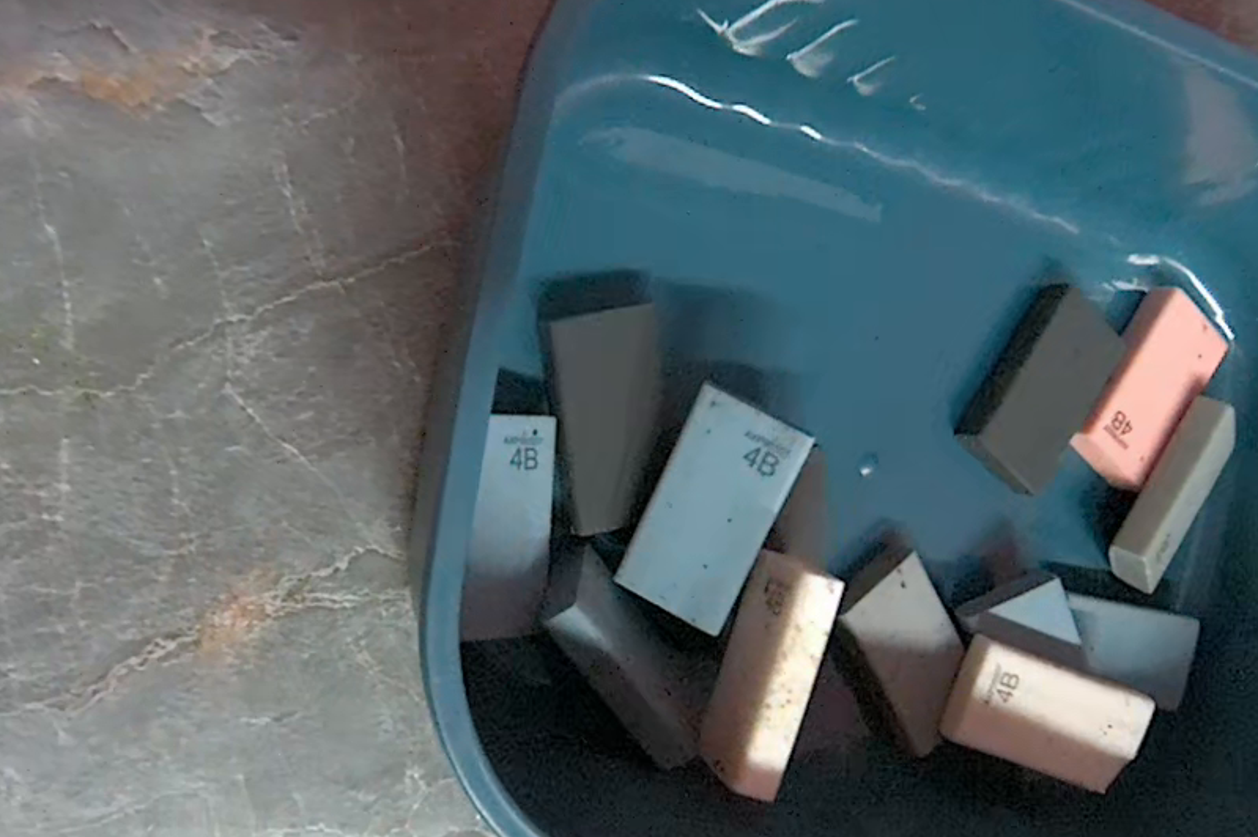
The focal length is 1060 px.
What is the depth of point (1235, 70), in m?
0.20
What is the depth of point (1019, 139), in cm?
24.0
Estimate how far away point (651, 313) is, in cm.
22.7
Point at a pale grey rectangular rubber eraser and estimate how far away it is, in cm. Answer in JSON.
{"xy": [1161, 516], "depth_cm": 27.0}
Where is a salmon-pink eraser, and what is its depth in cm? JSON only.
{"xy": [1172, 339], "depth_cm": 27.4}
